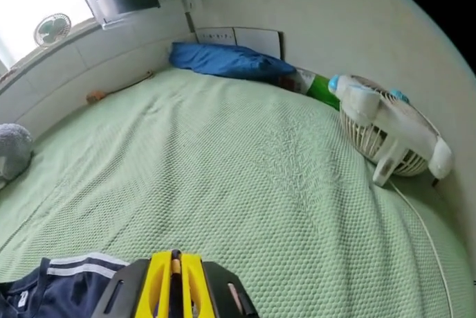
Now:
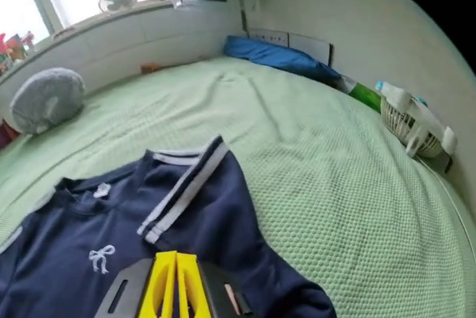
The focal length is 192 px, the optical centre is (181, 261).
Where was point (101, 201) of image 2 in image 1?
[21, 313]
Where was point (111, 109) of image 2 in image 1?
[48, 167]
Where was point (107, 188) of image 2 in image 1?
[25, 297]
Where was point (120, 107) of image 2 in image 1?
[53, 166]
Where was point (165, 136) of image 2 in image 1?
[64, 231]
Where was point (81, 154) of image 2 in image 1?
[17, 238]
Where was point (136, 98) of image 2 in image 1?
[68, 150]
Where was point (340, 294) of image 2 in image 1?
out of view
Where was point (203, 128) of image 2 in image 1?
[94, 217]
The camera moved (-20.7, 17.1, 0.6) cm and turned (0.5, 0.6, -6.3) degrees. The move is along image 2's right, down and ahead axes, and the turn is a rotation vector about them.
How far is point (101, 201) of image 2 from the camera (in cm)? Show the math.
Same point in image 1: (21, 313)
Lens distortion: too large to triangulate
Depth by eye ≈ 29.5 cm
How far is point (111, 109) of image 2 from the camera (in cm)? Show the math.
Same point in image 1: (48, 167)
Lens distortion: too large to triangulate
Depth by eye ≈ 57.6 cm
